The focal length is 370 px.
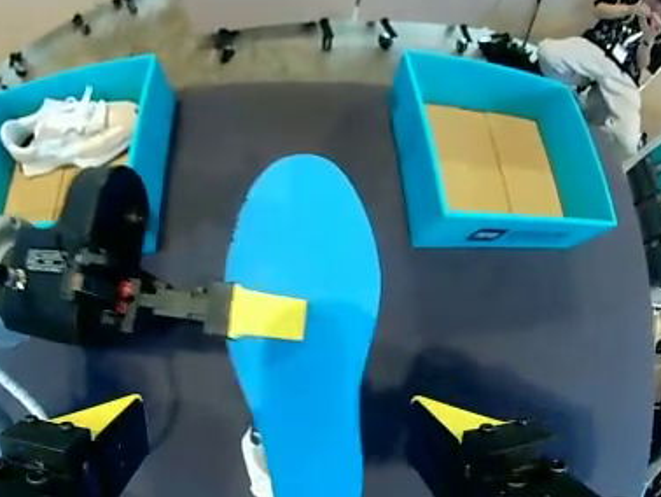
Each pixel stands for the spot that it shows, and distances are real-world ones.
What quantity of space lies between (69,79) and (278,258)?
22.72 inches

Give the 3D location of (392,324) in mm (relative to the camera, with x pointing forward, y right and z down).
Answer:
(552, 97, 115)

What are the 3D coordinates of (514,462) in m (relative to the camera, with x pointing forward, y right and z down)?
(0.064, 0.043, 0.046)

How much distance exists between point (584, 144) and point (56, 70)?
95.71 inches

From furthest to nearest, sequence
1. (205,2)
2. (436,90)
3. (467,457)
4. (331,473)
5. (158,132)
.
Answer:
1. (205,2)
2. (436,90)
3. (158,132)
4. (331,473)
5. (467,457)

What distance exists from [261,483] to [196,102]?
0.646m

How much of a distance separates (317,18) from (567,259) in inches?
63.09

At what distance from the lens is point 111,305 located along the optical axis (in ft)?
0.526

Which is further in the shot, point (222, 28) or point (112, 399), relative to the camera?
point (222, 28)

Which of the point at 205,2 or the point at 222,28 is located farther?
the point at 222,28

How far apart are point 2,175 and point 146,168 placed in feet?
1.198

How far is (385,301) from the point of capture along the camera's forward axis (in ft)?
1.840

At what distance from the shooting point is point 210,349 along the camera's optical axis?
0.507 m

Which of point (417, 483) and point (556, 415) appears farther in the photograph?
point (556, 415)

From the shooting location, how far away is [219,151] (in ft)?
1.969

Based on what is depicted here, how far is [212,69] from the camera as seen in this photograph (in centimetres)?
158.4

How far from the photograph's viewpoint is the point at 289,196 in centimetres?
21.8

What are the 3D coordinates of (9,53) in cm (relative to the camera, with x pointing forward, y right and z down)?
(141.8, -195.9, -131.8)

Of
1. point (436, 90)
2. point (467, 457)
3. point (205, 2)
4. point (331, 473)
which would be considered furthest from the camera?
point (205, 2)

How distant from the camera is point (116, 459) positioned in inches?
2.79

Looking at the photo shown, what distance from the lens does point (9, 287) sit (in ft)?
0.483

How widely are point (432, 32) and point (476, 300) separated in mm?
1948

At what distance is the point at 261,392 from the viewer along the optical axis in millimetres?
184
